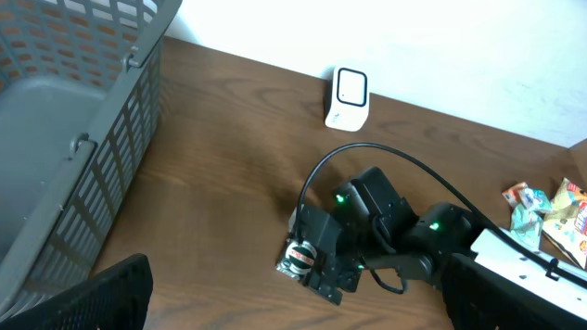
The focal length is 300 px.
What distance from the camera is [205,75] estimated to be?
2.142ft

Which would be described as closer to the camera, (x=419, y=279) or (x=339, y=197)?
(x=419, y=279)

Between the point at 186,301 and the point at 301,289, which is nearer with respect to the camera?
the point at 186,301

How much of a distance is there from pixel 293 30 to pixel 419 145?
0.404 metres

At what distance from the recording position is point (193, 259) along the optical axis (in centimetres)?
47.4

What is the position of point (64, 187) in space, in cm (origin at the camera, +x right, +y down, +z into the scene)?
(-16.3, 1.6, 21.2)

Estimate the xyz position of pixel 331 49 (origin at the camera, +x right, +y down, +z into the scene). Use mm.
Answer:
(86, -261, 680)

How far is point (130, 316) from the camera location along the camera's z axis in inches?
3.47

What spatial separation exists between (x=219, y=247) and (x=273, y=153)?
21.1cm

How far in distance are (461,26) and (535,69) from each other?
0.784 ft

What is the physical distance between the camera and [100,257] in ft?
1.441

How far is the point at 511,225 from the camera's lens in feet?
2.276

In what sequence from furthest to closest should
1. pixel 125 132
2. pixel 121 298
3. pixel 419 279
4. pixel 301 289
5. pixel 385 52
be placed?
pixel 385 52 > pixel 301 289 > pixel 125 132 > pixel 419 279 > pixel 121 298

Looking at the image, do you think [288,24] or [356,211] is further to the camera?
[288,24]

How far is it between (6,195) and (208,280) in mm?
310

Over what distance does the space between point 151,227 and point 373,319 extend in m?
0.397

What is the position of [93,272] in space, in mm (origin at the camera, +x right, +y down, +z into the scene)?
(-286, 153, 427)

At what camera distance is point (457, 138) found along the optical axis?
2.600ft

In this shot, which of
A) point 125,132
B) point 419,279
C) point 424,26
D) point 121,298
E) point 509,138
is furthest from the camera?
point 509,138

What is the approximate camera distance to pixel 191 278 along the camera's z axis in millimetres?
460

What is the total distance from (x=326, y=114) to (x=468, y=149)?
41.0 centimetres

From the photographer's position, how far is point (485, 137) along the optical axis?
0.828m

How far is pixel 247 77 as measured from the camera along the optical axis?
68.4cm
